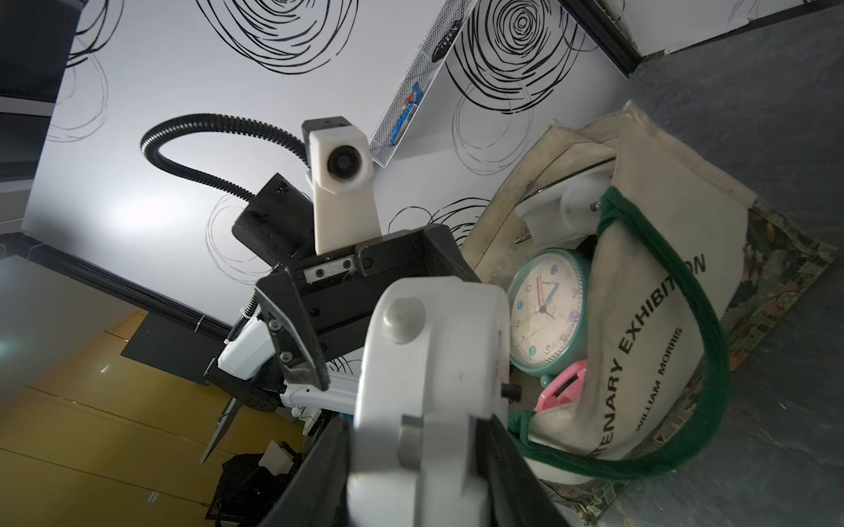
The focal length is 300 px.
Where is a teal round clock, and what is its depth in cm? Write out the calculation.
Location: (546, 293)
Edge pixels: (544, 375), (550, 248)
Size in pixels = √((550 − 544)² + (375 − 248)²) = 127 px
Physical size ≈ 12.0 cm
Depth = focal length × physical size ÷ size in pixels = 300 × 12.0 ÷ 127 = 28.3 cm
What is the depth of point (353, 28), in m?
0.595
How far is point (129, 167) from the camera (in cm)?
62.1
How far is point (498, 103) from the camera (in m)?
0.673
